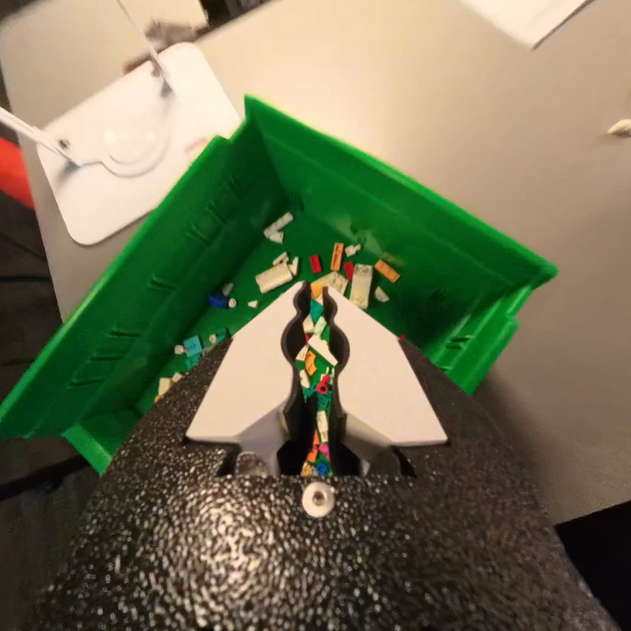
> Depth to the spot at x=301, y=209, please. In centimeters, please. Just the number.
26
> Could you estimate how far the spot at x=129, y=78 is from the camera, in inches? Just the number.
12
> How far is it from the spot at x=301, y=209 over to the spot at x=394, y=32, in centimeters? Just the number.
22
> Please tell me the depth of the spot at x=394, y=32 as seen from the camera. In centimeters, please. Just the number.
28
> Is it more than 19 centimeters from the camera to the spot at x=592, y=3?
yes
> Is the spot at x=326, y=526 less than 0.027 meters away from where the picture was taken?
no
